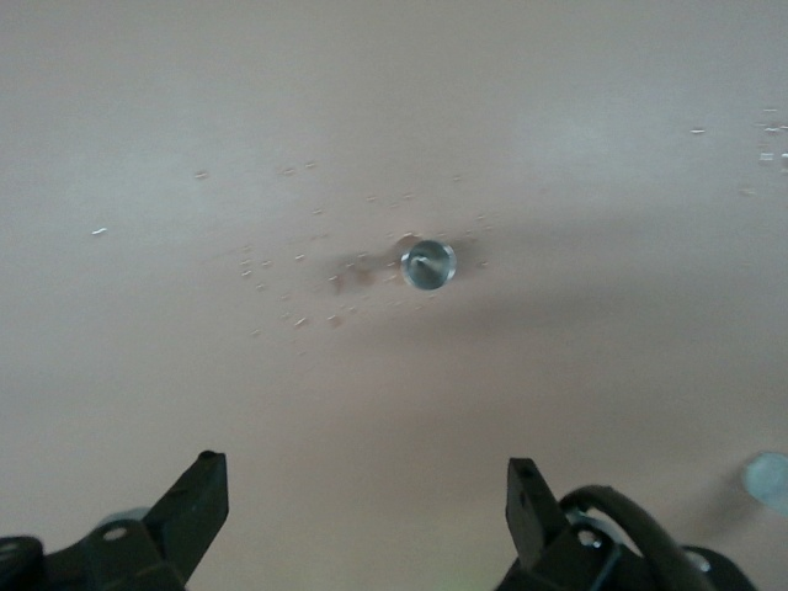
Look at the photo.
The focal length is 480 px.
the jigger located at (427,262) width estimate (centimetres):
5
lens-to-jigger located at (427,262) distance (centimetres):
45
